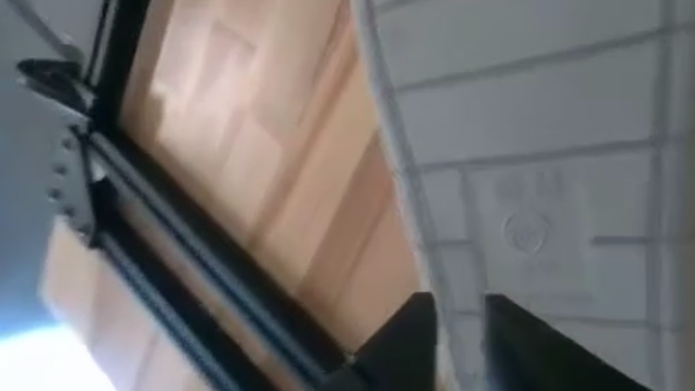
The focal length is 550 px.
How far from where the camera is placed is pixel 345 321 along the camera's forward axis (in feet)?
0.924

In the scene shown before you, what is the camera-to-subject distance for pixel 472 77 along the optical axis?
0.515 feet

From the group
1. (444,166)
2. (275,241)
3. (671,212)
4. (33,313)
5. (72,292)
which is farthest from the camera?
(33,313)

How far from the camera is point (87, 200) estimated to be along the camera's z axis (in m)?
0.378

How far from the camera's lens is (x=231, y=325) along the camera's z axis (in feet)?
1.045

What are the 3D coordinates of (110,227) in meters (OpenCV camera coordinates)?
(-0.152, 0.022, 0.374)

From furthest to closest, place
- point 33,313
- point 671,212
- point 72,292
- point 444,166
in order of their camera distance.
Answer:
point 33,313
point 72,292
point 444,166
point 671,212

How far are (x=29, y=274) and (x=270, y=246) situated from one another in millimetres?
2562

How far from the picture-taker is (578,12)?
0.137 meters

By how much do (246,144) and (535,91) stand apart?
19.7cm

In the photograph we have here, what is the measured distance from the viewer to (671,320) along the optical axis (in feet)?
0.453

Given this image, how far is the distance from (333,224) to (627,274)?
161mm

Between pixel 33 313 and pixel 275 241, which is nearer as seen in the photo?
pixel 275 241

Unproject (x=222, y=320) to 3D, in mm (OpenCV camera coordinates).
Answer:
(-70, 72, 323)

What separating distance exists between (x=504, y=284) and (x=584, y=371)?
0.096 m

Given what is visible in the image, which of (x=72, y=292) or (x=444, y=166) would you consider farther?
(x=72, y=292)

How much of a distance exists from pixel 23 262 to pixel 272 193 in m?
2.598

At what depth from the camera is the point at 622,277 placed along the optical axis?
0.463 ft

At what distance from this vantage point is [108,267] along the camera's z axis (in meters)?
0.399

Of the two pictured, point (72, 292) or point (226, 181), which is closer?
point (226, 181)

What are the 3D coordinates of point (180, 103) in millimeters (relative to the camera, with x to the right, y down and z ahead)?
(-99, -55, 347)

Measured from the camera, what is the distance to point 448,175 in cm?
16.8

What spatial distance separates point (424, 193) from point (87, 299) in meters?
0.345
